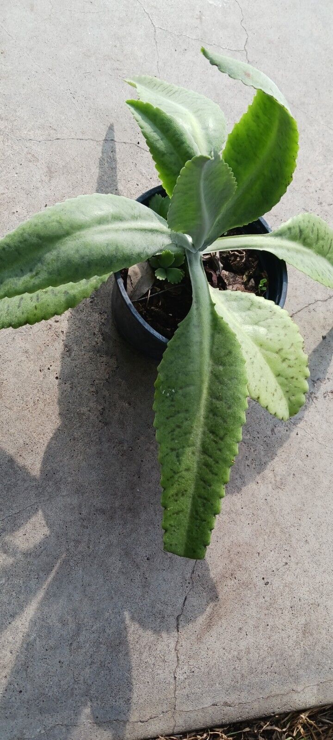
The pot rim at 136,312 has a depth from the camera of 85.1 cm.
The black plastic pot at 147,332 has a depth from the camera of 85.0 cm.
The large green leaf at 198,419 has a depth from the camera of 74.9 cm.
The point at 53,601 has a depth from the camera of 92.9 cm.
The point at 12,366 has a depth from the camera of 99.2 cm.
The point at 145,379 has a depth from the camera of 101.7 cm.
